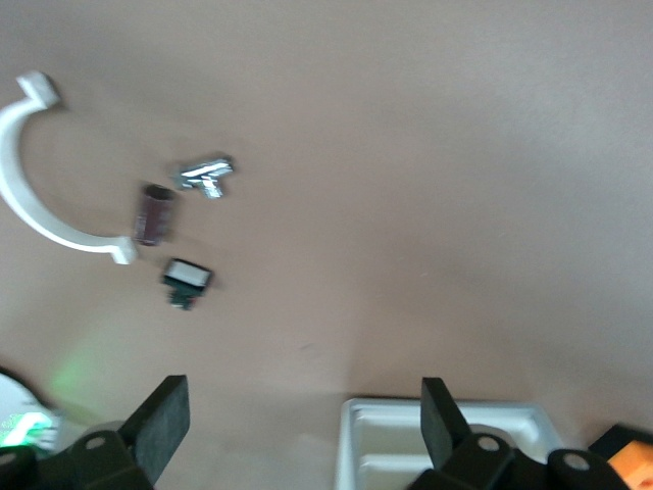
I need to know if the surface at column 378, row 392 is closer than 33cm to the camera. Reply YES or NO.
NO
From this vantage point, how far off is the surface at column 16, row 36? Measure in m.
~0.349m
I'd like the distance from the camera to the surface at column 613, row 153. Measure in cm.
~38.6cm
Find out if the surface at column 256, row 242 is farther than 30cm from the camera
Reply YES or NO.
YES
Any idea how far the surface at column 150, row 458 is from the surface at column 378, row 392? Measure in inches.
~19.1in
